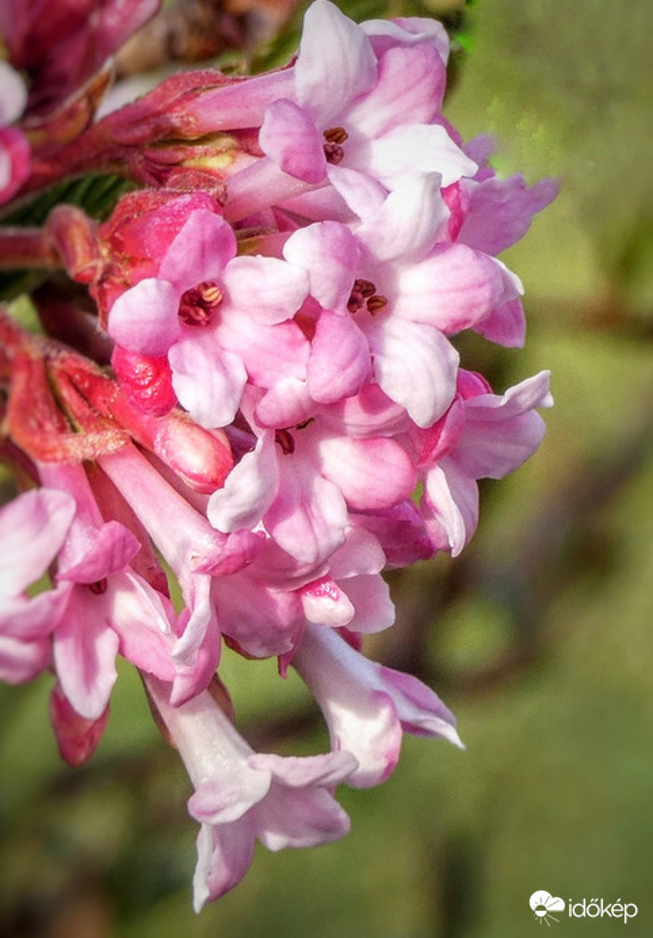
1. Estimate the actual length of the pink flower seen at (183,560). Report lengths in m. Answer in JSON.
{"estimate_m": 0.013}
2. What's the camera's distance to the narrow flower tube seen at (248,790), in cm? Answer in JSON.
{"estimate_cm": 10.0}
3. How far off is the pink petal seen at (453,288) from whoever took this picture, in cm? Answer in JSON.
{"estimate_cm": 9.3}
